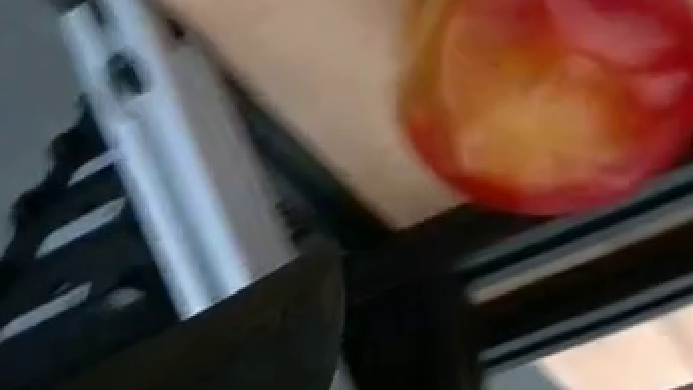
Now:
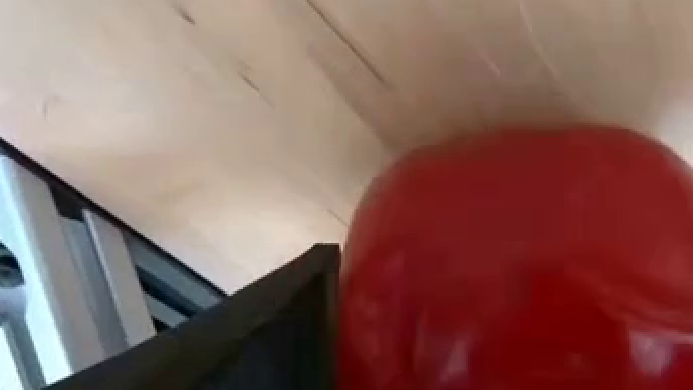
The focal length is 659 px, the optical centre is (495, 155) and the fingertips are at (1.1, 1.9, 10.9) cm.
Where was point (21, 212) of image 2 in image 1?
[142, 27]
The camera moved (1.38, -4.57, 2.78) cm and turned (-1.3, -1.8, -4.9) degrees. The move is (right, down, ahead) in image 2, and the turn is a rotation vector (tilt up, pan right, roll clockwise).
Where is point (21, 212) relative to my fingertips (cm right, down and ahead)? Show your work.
Same point in image 1: (142, 27)
Lens distortion: small
Corrected for the turn = (142, 27) rotated by (1.3, 1.8, 4.9) degrees = (179, -15)
Disparity in y = -15 - 212 = -227 px
Pixels from centre = -15 - 155 = -170 px
Depth = (focal length × move down - pixels from centre × move ahead) / disparity = (659 × (-4.57) - (-170) × 2.78) / (-227) = (-3011.63 - (-472.6)) / (-227) = -2539.03 / (-227) = 11.2 cm
Right of the camera = (x - centre x) × depth / focal length = (21 - 495) × 11.2 / 659 = -8.1 cm
Down from the camera = (y - centre y) × depth / focal length = (212 - 155) × 11.2 / 659 = 1.0 cm
Offset = (right, down, depth) - fingertips = (-8.1, 1.0, 11.2) - (1.1, 1.9, 10.9) = (-9.2, -0.9, 0.3) cm
Would closing now pinch that exact spot? no
